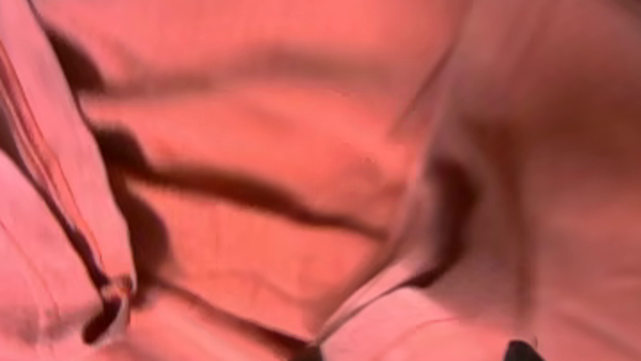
1. For my depth test, please say which of the point at [506, 329] and the point at [11, 192] is the farther object.
The point at [11, 192].
2. What is the Euclidean distance between the point at [459, 124] and the point at [91, 299]?
Approx. 123 millimeters.
3. Tell me how far into the scene the point at [27, 319] sits, measured from the camera.
Approx. 197 millimeters.
4. the point at [459, 124] vs the point at [91, 299], which is further away
The point at [91, 299].
5. So how far away from us is the point at [399, 358] in this picture?
Approx. 167 millimeters.
6. Where along the depth axis is the point at [622, 308], counting from the camera?
Approx. 150 millimeters.
